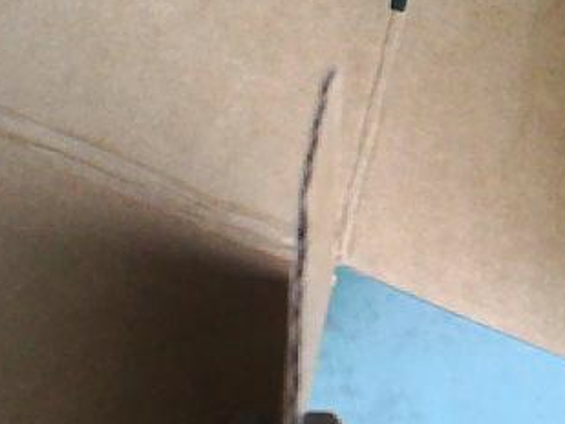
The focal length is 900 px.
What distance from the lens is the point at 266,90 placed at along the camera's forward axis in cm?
23.8

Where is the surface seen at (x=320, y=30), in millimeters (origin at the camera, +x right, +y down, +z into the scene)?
(10, -50, 248)

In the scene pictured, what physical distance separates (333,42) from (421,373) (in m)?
0.10

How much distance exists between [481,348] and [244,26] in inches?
5.21

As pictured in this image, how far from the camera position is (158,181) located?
0.22 meters

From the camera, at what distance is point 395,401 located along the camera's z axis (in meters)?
0.27

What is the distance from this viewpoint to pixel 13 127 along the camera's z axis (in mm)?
199

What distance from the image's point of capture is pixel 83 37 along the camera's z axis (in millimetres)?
209

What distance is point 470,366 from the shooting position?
11.51 inches

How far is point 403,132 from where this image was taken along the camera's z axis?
0.26 meters

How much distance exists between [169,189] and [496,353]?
5.32 inches

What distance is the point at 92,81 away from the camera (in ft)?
0.69

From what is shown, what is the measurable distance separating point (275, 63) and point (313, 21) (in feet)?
0.06

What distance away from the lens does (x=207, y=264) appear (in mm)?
227

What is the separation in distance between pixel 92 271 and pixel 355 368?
3.59 inches

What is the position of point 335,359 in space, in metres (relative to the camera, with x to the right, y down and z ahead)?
(0.015, 0.042, 0.258)

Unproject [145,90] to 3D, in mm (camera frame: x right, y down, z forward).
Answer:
(-33, -29, 218)

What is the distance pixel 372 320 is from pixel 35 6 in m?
0.13
